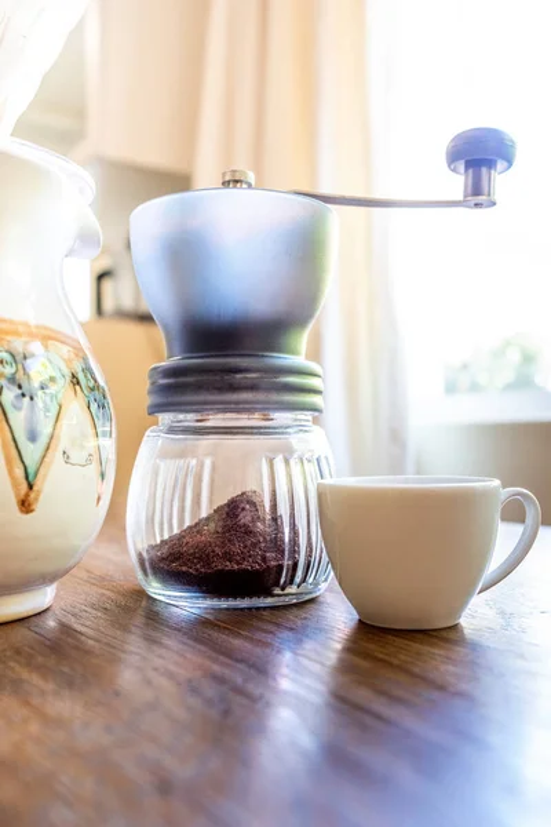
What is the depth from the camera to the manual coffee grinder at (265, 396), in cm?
49.7
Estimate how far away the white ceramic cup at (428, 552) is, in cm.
38.5
